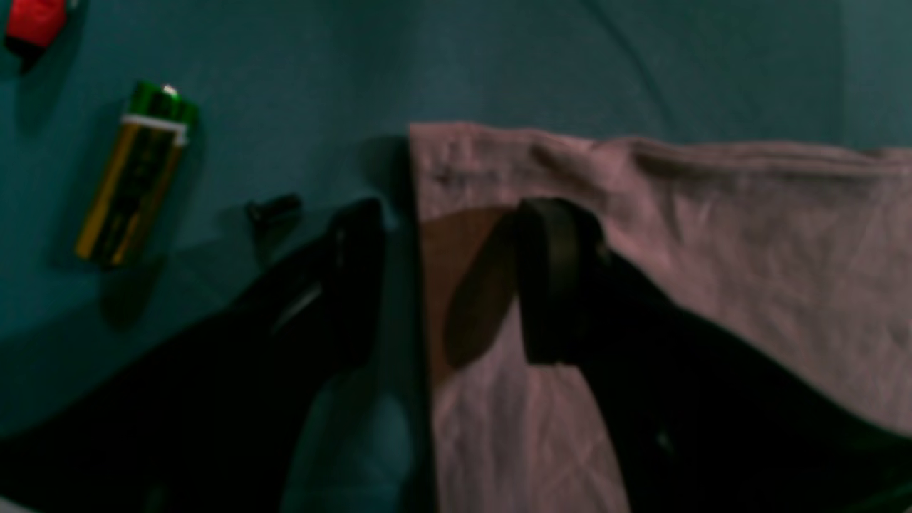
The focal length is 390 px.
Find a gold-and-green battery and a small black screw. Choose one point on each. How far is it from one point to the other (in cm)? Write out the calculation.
Gold-and-green battery: pixel (136, 175), depth ~ 10.4 cm
Small black screw: pixel (275, 209), depth ~ 11.0 cm
Gap in the image plane ~ 3.6 cm
Depth gap = 11.0 - 10.4 = 0.6 cm
Total distance = sqrt(gap in the image plane**2 + depth gap**2) = sqrt(3.6**2 + 0.6**2) = 3.6 cm
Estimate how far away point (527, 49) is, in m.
0.109
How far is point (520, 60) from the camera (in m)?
0.110
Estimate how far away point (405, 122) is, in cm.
11.1
